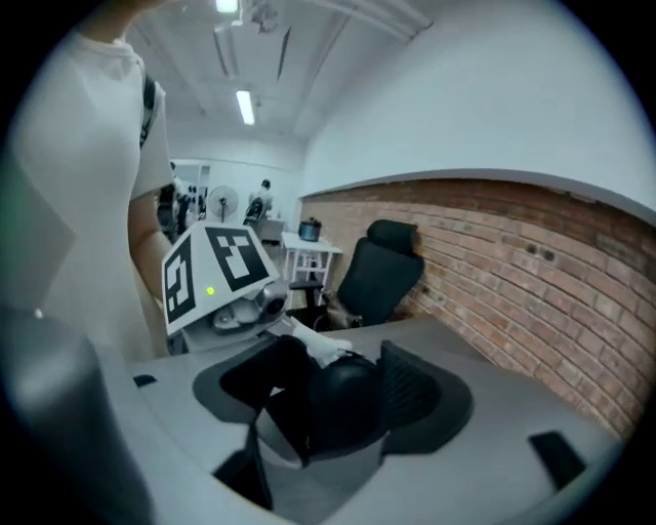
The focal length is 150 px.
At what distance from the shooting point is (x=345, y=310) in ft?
2.950

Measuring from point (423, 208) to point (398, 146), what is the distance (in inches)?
16.60

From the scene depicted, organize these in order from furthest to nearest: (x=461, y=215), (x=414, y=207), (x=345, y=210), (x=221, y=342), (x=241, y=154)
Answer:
(x=241, y=154)
(x=345, y=210)
(x=414, y=207)
(x=461, y=215)
(x=221, y=342)

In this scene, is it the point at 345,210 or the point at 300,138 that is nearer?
the point at 345,210

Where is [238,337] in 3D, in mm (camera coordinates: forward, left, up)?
(101, 70, -57)

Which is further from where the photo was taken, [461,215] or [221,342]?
[461,215]

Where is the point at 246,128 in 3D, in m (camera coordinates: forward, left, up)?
(2.943, 2.154, 3.501)

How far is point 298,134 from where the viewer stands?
3.346 metres

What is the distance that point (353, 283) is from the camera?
39.59 inches

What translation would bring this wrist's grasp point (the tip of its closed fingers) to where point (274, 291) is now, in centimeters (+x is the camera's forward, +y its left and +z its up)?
(1.8, 4.0, 3.0)

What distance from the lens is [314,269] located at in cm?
160.7

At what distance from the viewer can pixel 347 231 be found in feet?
5.148

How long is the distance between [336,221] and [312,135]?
2.952 m

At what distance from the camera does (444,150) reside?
50.3 cm

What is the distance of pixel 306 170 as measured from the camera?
10.344 ft

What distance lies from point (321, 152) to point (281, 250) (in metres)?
2.408

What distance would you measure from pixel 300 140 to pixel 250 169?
5.156ft

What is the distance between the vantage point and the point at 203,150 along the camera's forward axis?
2856mm

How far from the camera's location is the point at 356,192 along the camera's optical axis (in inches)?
57.69

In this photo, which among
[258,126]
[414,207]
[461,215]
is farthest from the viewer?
[258,126]

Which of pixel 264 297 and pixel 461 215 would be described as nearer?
pixel 264 297

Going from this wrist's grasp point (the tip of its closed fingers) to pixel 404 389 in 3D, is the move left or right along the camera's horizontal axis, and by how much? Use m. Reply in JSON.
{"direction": "right", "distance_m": 0.045}

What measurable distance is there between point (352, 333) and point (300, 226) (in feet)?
4.952

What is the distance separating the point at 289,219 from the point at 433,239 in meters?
4.034

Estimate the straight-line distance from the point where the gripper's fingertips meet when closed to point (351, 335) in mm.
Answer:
411

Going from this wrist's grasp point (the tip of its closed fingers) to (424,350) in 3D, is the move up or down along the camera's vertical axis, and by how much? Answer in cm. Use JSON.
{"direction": "down", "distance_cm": 24.2}

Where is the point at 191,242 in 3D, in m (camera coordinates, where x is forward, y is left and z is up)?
(0.081, 0.092, 0.014)
